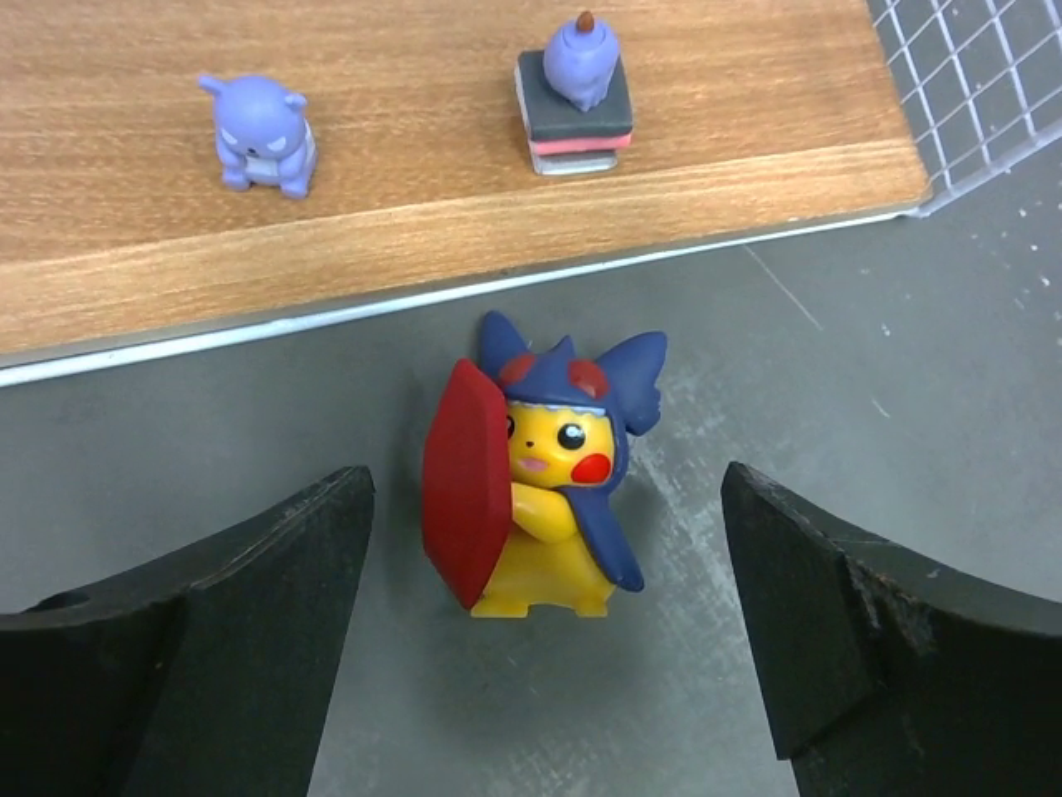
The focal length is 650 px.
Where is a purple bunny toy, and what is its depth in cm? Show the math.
Pixel: (263, 140)
Opposite edges: (249, 77), (272, 184)
Size in pixels = √((272 − 249)² + (184 − 77)²) = 109 px
True size ≈ 2.3 cm
Distance from the camera = focal length × true size / size in pixels = 650 × 2.3 / 109 = 13.7 cm
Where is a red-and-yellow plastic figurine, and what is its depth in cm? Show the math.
Pixel: (525, 452)
Opposite edges: (524, 616), (550, 350)
Size in pixels = √((550 − 524)² + (616 − 350)²) = 267 px
True size ≈ 5.8 cm
Distance from the camera = focal length × true size / size in pixels = 650 × 5.8 / 267 = 14.1 cm
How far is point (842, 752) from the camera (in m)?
0.089
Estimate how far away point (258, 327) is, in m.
0.155
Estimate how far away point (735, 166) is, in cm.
17.8
